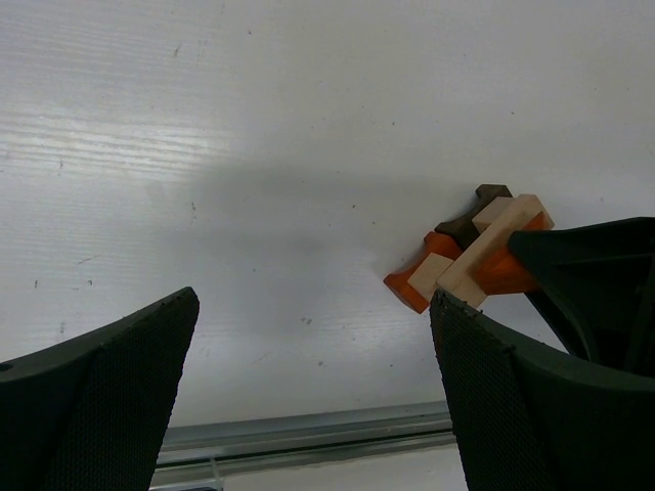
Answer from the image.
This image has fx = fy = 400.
Q: I need the actual distance from the surface at column 2, row 210 to the surface at column 472, row 187, not the on-screen one.
A: Around 34.0 centimetres.
Q: what is distance of the surface at column 203, row 143 to the camera
A: Around 27.5 centimetres.
Q: Compare the depth of the surface at column 472, row 187 and the surface at column 2, row 210. Which is farther?
A: The surface at column 472, row 187.
Q: Could you estimate how far the surface at column 372, row 417 is from the camera?
A: Around 35.2 centimetres.
Q: Is the distance from the camera to the surface at column 142, row 16 smaller than the distance from the camera to the surface at column 369, row 235? (yes/no)
A: Yes.
Q: what depth is the surface at column 122, row 261 at
A: Around 27.3 centimetres.
